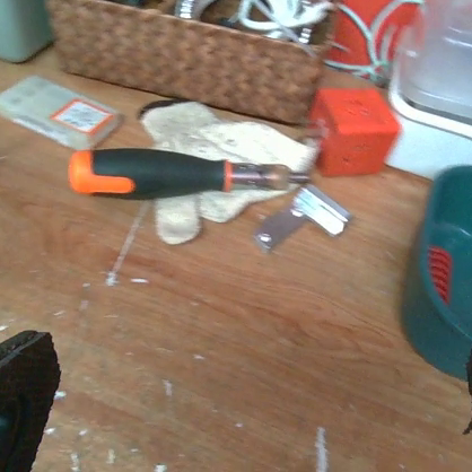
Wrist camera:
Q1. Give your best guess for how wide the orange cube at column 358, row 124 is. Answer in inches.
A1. About 2.6 inches.

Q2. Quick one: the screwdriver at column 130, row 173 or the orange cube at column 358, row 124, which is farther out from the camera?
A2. The orange cube.

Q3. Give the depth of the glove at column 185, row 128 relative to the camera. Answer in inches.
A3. About 15.9 inches.

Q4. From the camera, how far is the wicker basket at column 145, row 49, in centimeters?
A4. About 39.9 centimeters.

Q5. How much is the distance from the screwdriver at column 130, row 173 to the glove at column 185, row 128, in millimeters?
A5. About 101 millimeters.

